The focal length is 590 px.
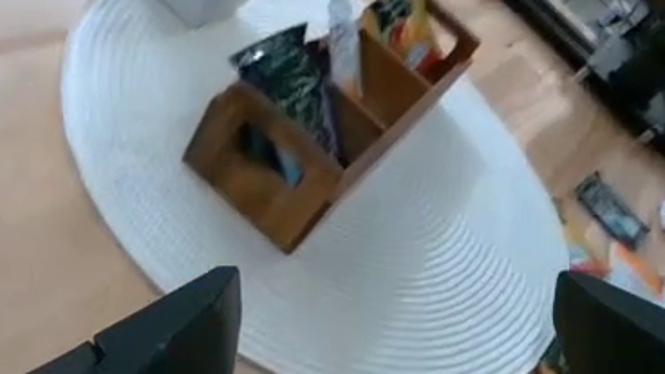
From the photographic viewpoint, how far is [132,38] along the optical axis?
0.36 meters

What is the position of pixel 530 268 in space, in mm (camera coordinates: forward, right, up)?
(420, 145, -59)

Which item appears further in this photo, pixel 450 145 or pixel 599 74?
pixel 599 74

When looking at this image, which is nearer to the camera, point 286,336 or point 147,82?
point 286,336

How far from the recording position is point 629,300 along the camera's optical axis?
0.290ft

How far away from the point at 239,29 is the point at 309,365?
9.73 inches

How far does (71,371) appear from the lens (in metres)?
0.07

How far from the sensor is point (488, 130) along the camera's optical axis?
51.3 centimetres

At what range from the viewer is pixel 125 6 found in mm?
377

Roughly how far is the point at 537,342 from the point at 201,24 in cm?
30.7

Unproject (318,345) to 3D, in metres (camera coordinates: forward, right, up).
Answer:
(0.294, -0.007, -0.080)

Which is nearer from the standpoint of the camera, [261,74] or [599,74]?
[261,74]

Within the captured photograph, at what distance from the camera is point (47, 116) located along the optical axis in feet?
0.98

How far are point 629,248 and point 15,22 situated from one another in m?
0.50

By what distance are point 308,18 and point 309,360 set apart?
29.0cm

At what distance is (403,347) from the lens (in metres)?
0.32

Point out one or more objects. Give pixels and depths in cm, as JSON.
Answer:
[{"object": "tray", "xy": [374, 147], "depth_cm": 33.2}]

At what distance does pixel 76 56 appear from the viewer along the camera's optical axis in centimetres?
33.1
